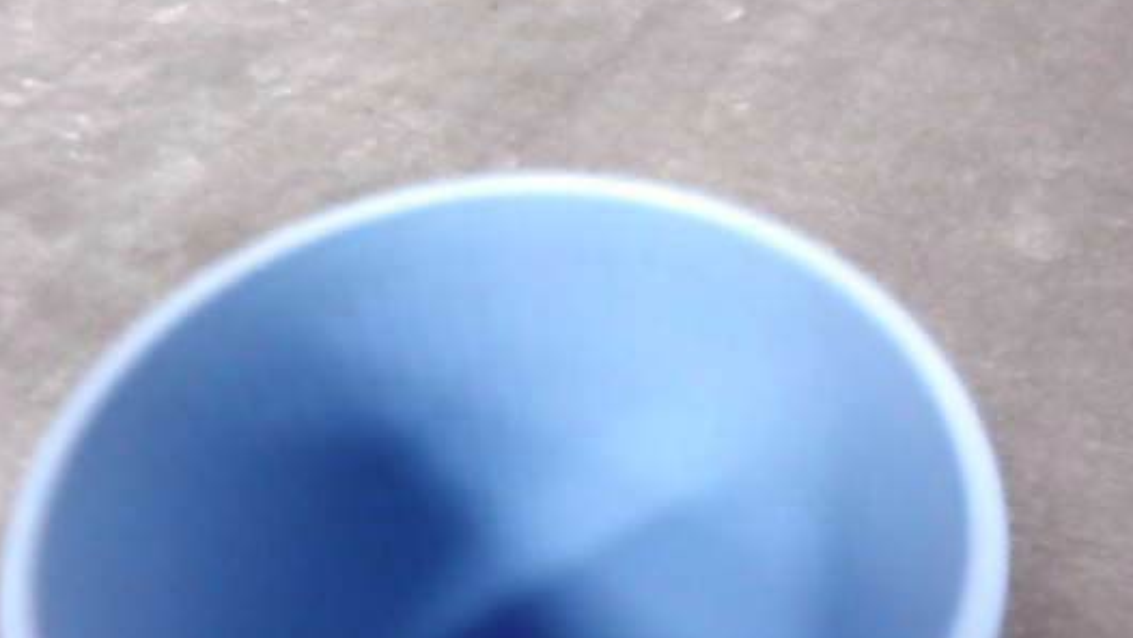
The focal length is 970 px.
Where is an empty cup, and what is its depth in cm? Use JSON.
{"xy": [498, 552], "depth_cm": 13.9}
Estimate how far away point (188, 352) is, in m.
0.099
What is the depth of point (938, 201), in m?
0.269
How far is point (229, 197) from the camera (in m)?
0.301
